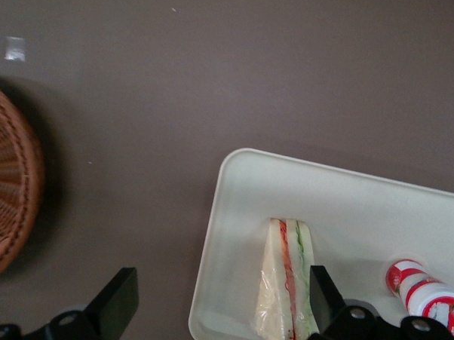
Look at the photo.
Should the gripper go up or down in the onboard camera view so it's aimed squarely at the wrapped triangular sandwich seen at (286, 276)? Answer: down
What distance separates the wrapped triangular sandwich seen at (286, 276) from the camera? Answer: 31.1 cm
What's the left-right separation from the fingertips to the wrapped triangular sandwich seen at (286, 276)? Answer: right 5.9 cm
What's the range from the camera to the flat cream-beige plastic tray seen at (354, 197)? Answer: 35.5 cm
For the next grasp on the flat cream-beige plastic tray seen at (354, 197), shift left or shift right? Answer: right
